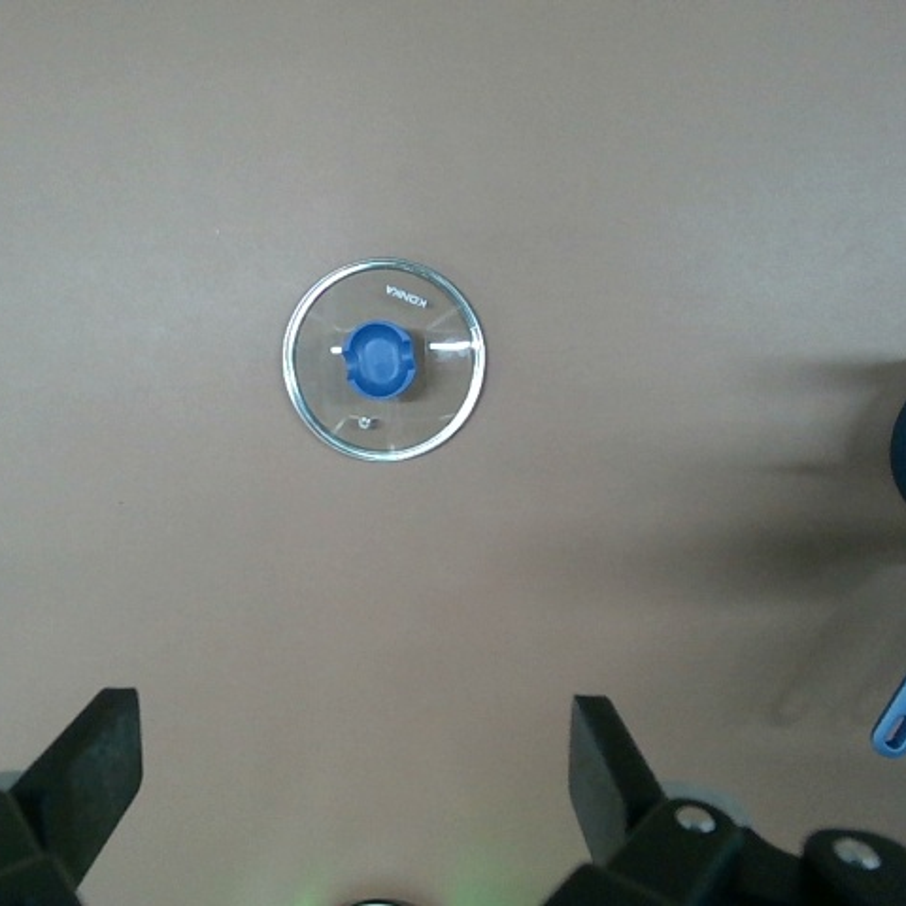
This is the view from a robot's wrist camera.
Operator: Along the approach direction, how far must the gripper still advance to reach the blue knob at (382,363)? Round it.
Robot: Approx. 0.42 m.
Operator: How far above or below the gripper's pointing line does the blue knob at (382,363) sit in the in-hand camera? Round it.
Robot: Up by 0.10 m.
